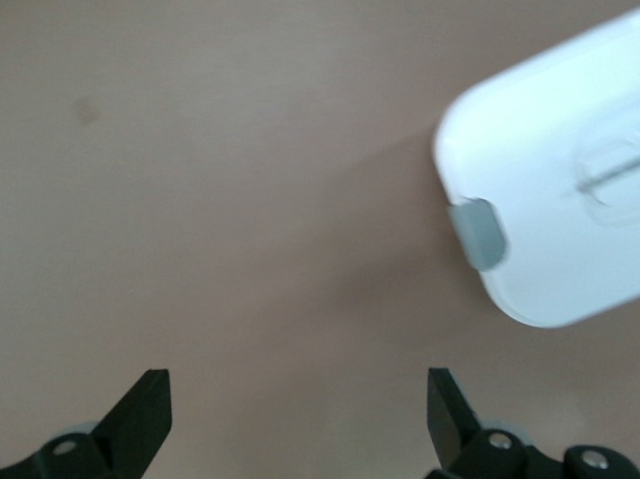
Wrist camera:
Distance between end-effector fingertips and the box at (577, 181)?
310 mm
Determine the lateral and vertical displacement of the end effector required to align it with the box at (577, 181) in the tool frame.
220 mm right, 72 mm up
